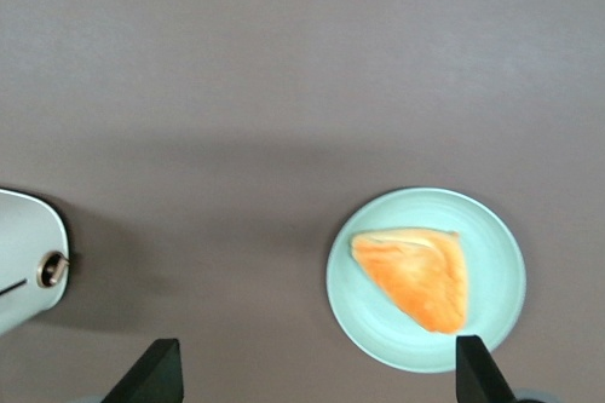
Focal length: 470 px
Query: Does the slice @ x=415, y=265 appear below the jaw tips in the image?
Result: No.
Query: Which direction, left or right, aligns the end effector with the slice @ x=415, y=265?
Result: Right.
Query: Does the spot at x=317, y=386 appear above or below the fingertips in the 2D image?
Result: Below.
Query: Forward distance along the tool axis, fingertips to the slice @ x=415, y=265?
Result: Around 0.296 meters.
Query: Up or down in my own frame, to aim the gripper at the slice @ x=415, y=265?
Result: Down.
